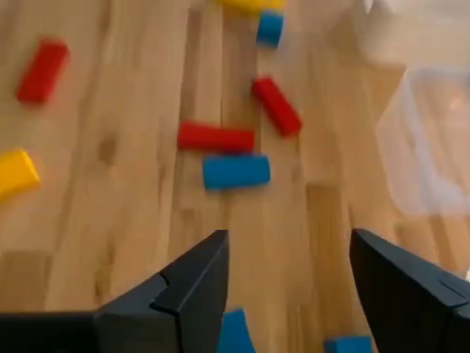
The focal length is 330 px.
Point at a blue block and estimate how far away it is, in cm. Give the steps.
Position in the image: (231, 172)
Edges: (203, 173), (269, 171)
Span in the image = √((269 − 203)² + (173 − 171)²) = 66 px
Physical span ≈ 6.2 cm
Distance = focal length × physical span ÷ span in the image = 330 × 6.2 ÷ 66 = 31.0 cm
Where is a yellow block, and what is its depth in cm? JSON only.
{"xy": [4, 174], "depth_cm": 28.4}
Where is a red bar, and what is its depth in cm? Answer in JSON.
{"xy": [41, 77], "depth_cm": 33.1}
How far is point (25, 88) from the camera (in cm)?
32.3
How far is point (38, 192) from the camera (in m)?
0.296
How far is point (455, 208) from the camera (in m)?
0.334
